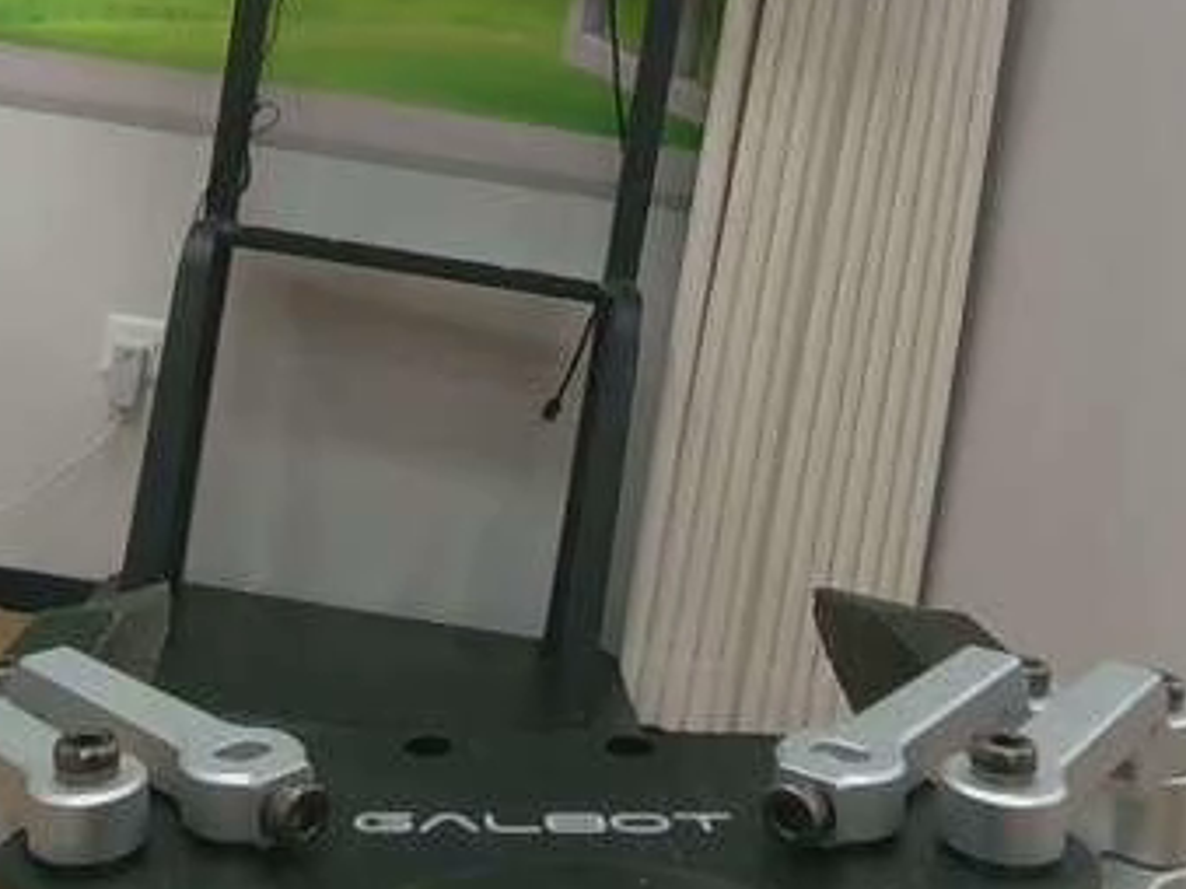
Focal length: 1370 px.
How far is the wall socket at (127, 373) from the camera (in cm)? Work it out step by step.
Real span ~ 13.9 cm
Opposite edges: (121, 415), (137, 315)
Span in the image = sqrt((137 - 121)**2 + (415 - 315)**2) = 101 px
Distance = focal length * real span / span in the image = 1370 * 13.9 / 101 = 188.5 cm
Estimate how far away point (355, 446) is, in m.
1.902
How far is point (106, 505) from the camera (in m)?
1.899
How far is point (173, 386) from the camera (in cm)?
161.5
